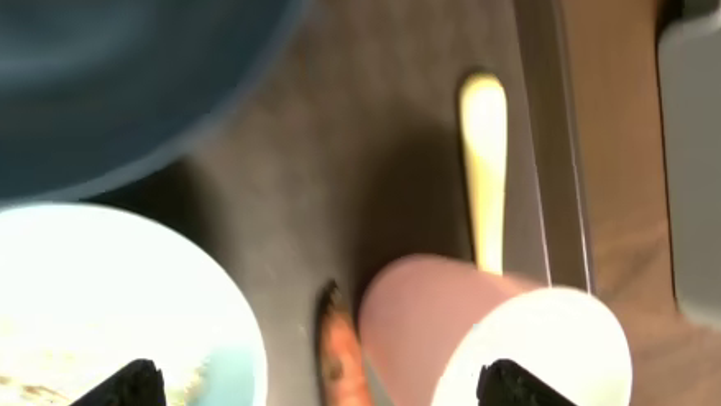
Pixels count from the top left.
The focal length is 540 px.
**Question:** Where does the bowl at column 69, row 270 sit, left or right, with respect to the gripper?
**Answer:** left

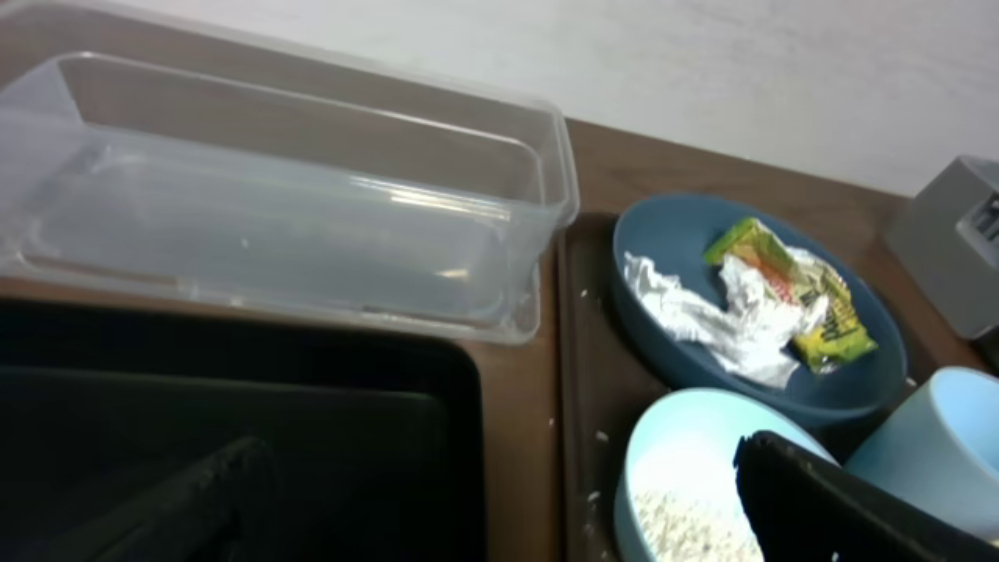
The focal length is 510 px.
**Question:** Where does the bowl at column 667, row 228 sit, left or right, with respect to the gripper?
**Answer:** right

